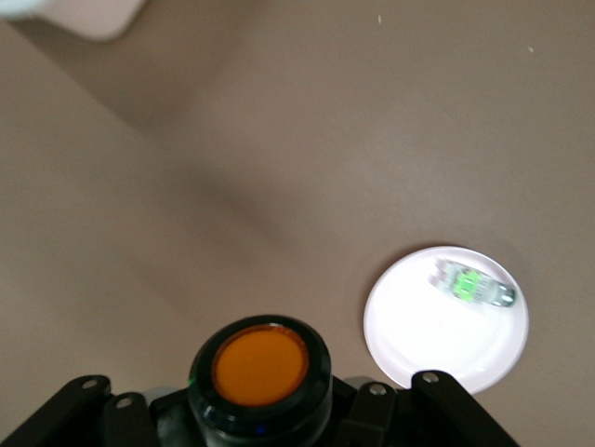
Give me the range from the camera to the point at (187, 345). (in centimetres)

46.4 cm.

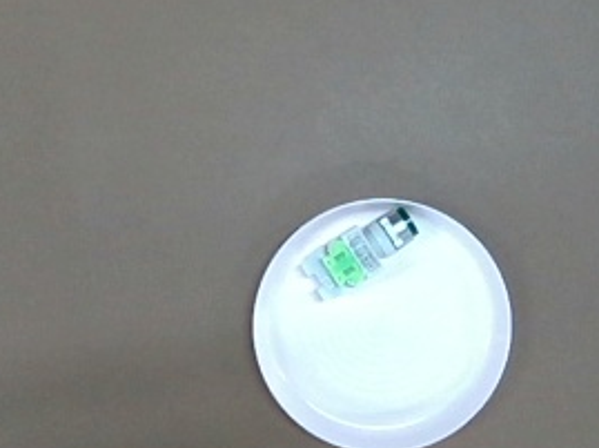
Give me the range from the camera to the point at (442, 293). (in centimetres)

63.5 cm.

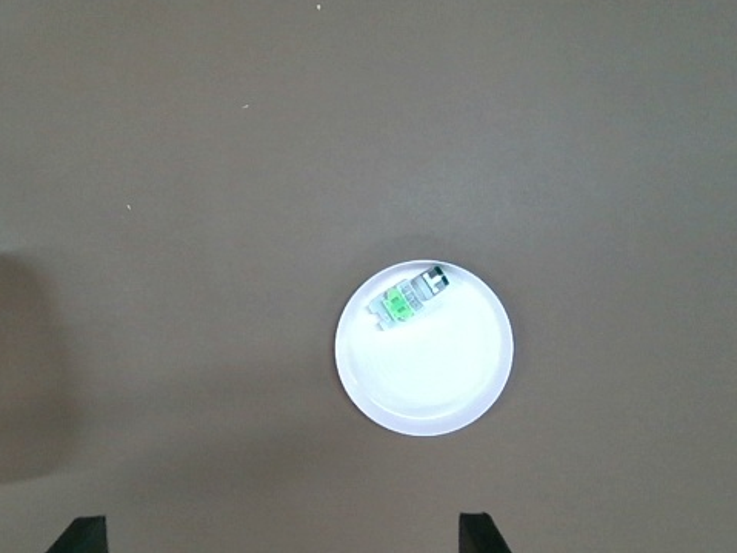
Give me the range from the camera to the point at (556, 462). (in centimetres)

64.1 cm.

